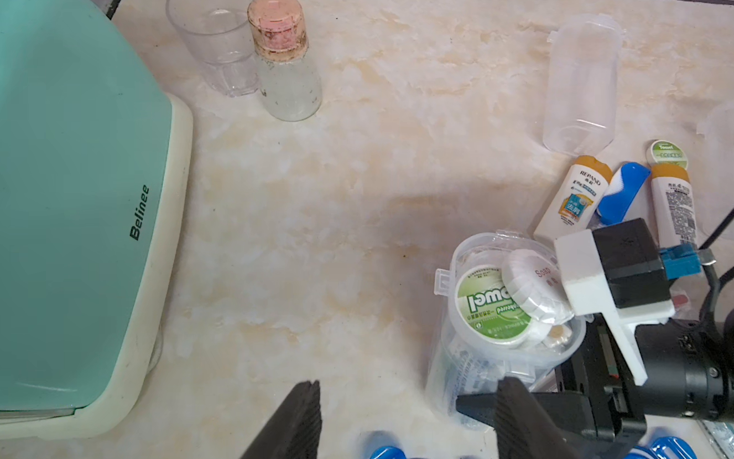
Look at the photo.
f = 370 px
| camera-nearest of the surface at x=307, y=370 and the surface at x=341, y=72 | The surface at x=307, y=370. |
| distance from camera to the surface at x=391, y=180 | 392 millimetres. |
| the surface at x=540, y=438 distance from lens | 73 millimetres. |
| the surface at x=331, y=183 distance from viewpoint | 390 millimetres. |
